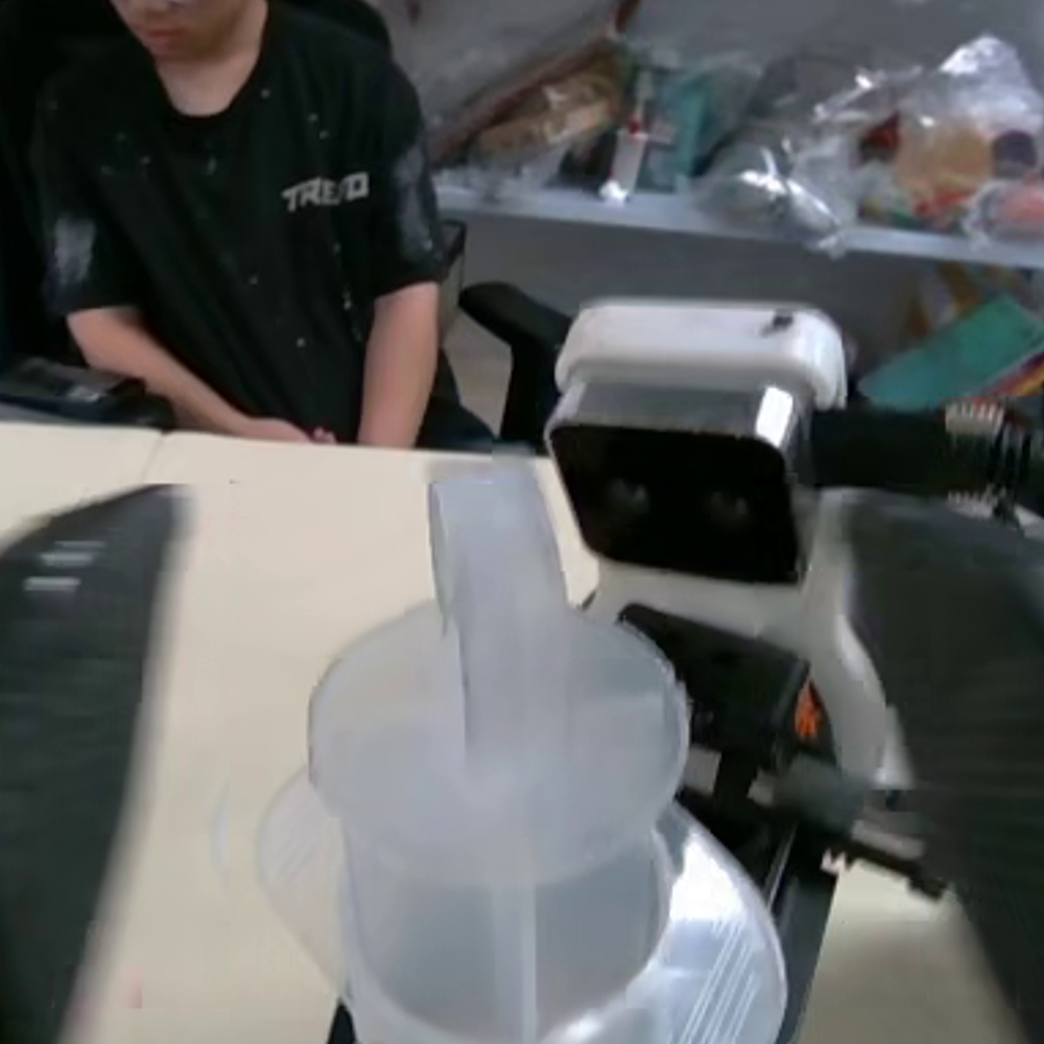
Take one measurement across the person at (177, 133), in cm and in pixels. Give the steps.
Real size ≈ 38.5 cm
Opposite edges: (33, 162), (411, 87)
Size in pixels = √((411 − 33)² + (162 − 87)²) = 385 px
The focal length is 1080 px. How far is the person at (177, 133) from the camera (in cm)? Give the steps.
Depth = focal length × real size ÷ size in pixels = 1080 × 38.5 ÷ 385 = 108.0 cm
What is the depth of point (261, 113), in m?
1.039
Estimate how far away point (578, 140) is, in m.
1.550
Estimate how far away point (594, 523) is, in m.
0.196
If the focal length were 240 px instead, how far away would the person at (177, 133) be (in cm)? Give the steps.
Depth = focal length × real size ÷ size in pixels = 240 × 38.5 ÷ 385 = 24.0 cm
